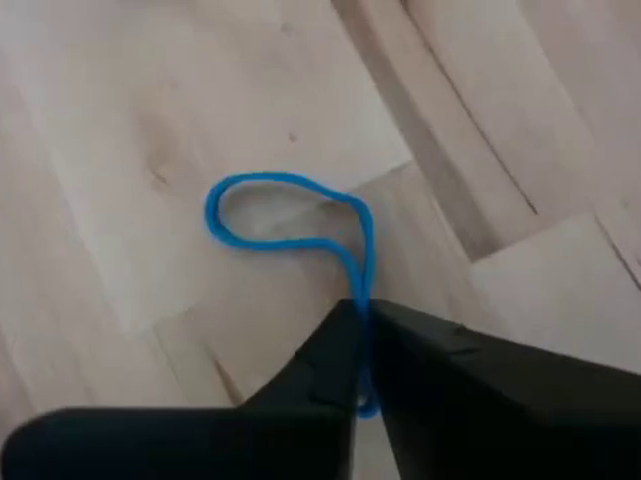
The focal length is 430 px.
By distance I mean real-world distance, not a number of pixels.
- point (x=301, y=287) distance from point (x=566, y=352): 2.5 inches.
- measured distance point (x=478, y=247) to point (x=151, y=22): 3.9 inches.
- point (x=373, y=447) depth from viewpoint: 3.8 inches.
